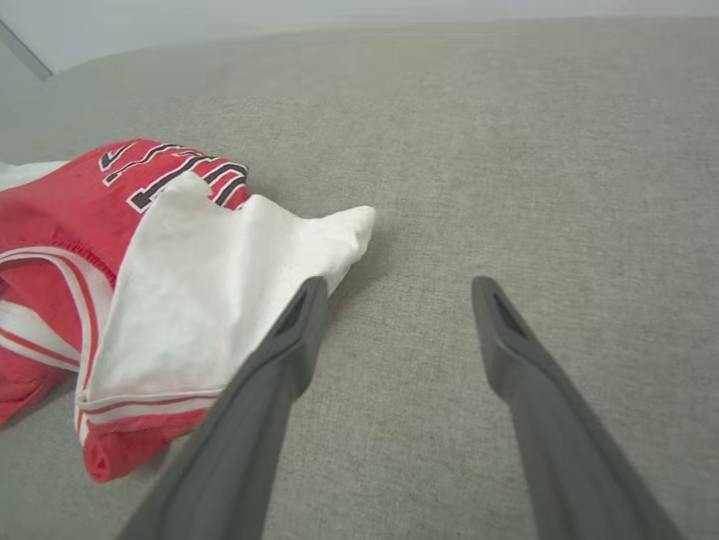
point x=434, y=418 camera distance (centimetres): 16.4
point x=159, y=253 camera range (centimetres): 17.8
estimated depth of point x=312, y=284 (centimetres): 10.0
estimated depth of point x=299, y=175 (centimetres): 26.0
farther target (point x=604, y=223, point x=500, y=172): point x=500, y=172
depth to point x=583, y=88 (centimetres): 23.8
